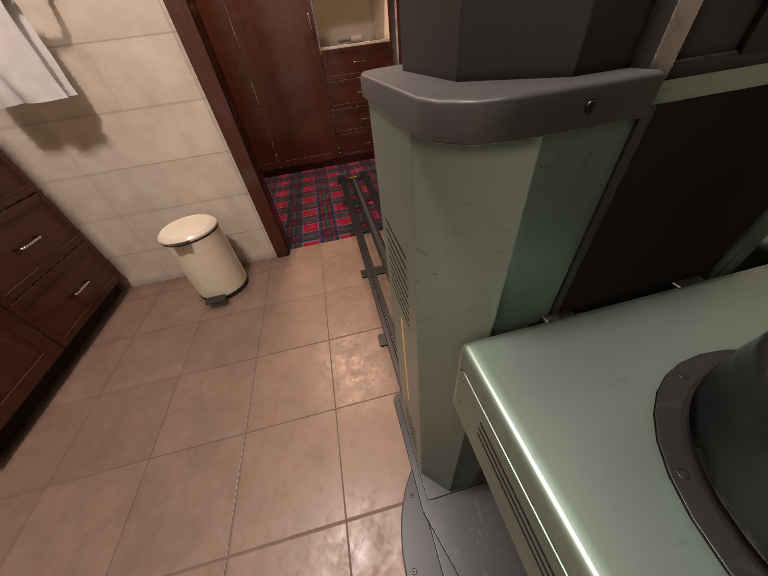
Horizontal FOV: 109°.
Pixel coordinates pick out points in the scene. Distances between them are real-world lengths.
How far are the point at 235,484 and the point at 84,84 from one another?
1.507 metres

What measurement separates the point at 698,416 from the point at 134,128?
170.1 cm

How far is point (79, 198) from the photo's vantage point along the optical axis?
124.1 centimetres

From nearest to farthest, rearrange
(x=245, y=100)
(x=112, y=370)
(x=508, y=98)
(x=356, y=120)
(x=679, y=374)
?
1. (x=508, y=98)
2. (x=679, y=374)
3. (x=112, y=370)
4. (x=245, y=100)
5. (x=356, y=120)

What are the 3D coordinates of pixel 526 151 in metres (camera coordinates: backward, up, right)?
(-0.117, 0.058, 0.061)

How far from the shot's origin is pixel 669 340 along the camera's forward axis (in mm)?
174

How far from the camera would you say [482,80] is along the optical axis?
5.02 inches

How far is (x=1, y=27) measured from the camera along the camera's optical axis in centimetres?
82.6

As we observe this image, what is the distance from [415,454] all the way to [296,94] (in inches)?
110.06

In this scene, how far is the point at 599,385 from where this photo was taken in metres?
0.157

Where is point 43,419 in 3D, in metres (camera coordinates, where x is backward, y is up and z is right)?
(-1.010, -0.485, -1.256)

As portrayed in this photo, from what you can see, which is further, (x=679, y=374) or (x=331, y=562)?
(x=331, y=562)

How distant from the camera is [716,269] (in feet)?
0.691

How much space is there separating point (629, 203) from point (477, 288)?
0.089 m

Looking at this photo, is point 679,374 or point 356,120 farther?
point 356,120

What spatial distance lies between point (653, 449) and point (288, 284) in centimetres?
146.5

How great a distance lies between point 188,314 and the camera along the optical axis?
1354mm

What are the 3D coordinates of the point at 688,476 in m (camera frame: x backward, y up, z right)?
(-0.122, -0.084, 0.136)

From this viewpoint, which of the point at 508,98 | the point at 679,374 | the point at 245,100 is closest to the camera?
the point at 508,98

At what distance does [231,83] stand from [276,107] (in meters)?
0.351

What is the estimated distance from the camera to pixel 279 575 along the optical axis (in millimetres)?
647

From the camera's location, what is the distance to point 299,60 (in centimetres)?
220.7

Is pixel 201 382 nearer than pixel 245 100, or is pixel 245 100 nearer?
pixel 201 382
